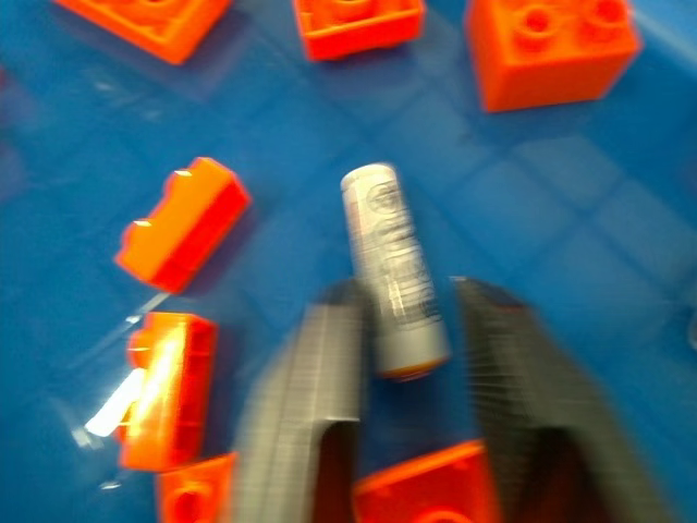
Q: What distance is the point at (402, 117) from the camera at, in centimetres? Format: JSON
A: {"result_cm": 13}
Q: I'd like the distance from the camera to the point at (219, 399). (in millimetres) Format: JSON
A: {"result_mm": 108}
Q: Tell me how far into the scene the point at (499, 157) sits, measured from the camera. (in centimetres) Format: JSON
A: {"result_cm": 12}
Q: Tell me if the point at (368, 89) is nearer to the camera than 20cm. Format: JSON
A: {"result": true}
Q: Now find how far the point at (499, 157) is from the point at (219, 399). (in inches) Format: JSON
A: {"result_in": 4}
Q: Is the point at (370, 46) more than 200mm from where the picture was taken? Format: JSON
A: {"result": false}
